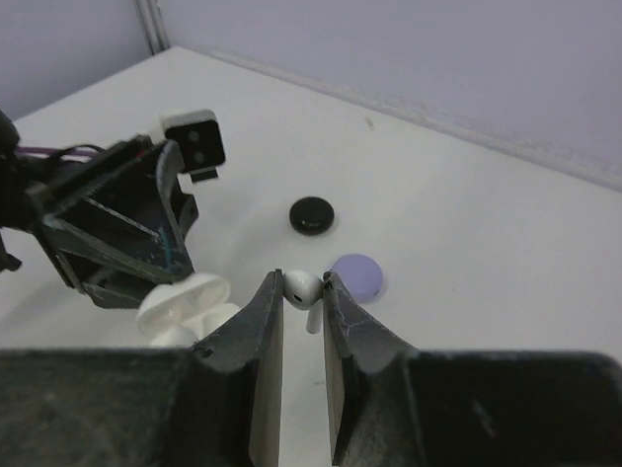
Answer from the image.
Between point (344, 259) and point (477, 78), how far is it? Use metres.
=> around 0.299 meters
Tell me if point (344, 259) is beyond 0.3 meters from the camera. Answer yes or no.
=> yes
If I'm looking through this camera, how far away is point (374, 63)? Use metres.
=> around 0.543 meters
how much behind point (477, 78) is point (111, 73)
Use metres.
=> around 0.238 meters
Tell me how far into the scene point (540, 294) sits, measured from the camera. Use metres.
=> around 0.362 meters
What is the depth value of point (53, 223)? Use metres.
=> around 0.195 meters
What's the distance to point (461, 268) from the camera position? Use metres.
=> around 0.384 meters
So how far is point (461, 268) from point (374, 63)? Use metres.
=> around 0.322 meters
